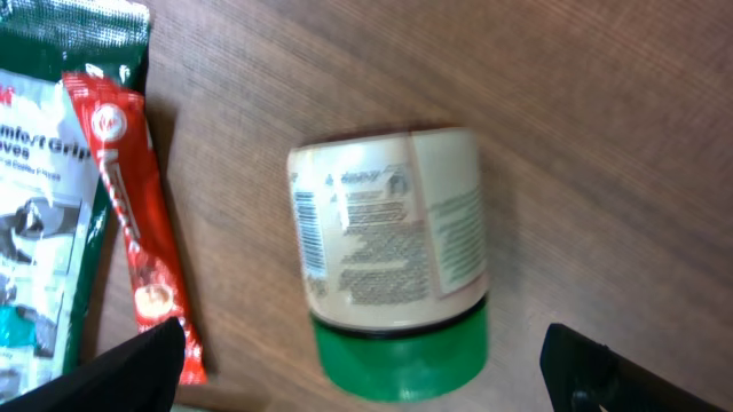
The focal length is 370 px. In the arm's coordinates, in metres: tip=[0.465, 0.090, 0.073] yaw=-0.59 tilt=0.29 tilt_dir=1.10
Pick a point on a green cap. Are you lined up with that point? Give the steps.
Green cap: pixel (391, 370)
Where the gripper would land: (365, 307)
Error right in the picture ≈ 0.008 m
Error up in the picture ≈ -0.021 m
Picture right, in the arm's axes = (cos(yaw), sin(yaw)) = (cos(-0.59), sin(-0.59)) = (0.831, -0.556)
Picture up, in the arm's axes = (-sin(yaw), cos(yaw)) = (0.556, 0.831)
Move = error right × picture right + error up × picture up = 0.008 × (0.831, -0.556) + (-0.021) × (0.556, 0.831) = (-0.005, -0.022) m
Target = tip + move = (0.465, 0.090) + (-0.005, -0.022) = (0.460, 0.068) m
Length of the move = √((-0.005)² + (-0.022)²) = 0.023 m
Lined up (within 0.02 m)? 0.023 ≥ 0.02, so no
